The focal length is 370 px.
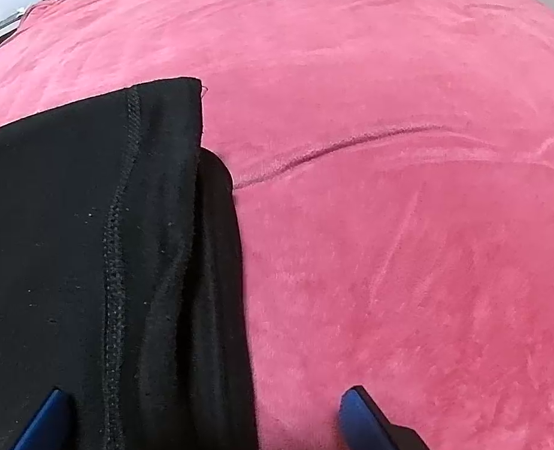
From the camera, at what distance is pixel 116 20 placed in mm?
504

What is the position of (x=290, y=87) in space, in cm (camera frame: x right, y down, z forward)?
(1.4, -10.8, 27.8)

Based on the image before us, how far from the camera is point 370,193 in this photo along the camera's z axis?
0.202 meters

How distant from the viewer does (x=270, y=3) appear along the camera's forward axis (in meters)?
0.451

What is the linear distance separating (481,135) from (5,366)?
1.017 feet

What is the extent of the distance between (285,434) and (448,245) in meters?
0.123

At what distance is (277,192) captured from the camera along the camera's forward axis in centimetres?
20.8

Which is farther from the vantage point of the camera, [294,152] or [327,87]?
[327,87]

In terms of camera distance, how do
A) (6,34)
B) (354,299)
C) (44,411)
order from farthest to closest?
(6,34) > (354,299) > (44,411)

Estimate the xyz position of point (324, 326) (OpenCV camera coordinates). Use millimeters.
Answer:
(21, 43, 154)

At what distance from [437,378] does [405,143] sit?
0.150 meters

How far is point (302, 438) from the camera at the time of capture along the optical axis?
124 millimetres

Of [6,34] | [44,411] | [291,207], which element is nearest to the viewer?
[44,411]

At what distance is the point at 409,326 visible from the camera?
0.151 metres

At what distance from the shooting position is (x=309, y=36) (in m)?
0.354

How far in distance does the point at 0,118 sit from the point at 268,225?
1.192 ft

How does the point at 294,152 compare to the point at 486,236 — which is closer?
the point at 486,236

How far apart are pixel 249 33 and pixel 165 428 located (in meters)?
0.388

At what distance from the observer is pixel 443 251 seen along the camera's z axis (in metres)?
0.175

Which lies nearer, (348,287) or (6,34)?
(348,287)

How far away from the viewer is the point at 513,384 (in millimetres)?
128

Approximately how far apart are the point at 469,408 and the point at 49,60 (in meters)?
0.602

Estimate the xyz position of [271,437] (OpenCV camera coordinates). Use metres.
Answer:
(0.000, 0.080, 0.125)
